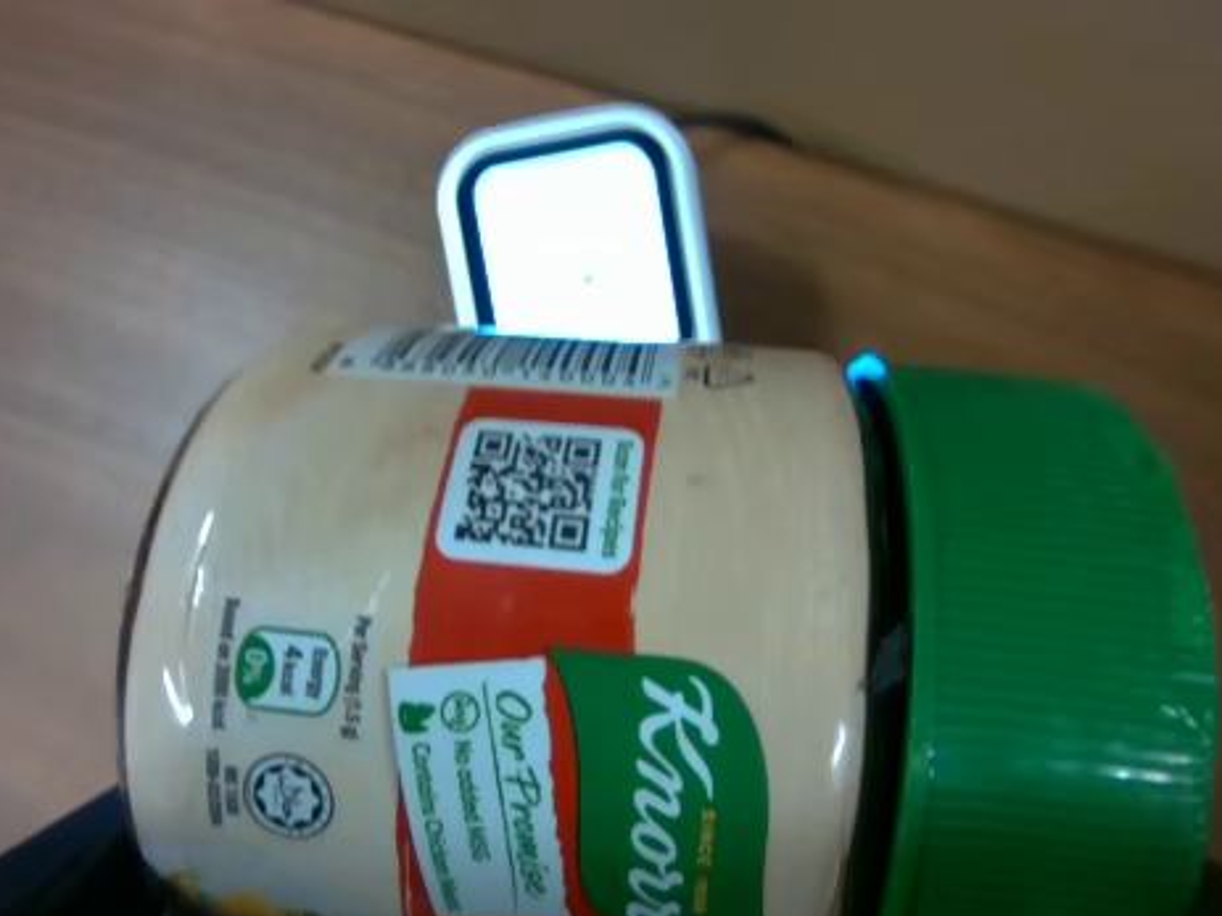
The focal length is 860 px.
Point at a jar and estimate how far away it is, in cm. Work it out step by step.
Position in the image: (661, 645)
Endpoints: (125, 640), (1210, 640)
Size in pixels = 1210 - 125 = 1085 px
True size ~ 8.2 cm
Distance = focal length * true size / size in pixels = 860 * 8.2 / 1085 = 6.5 cm
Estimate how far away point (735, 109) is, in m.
0.37
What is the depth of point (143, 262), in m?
0.40
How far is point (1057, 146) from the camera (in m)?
0.30
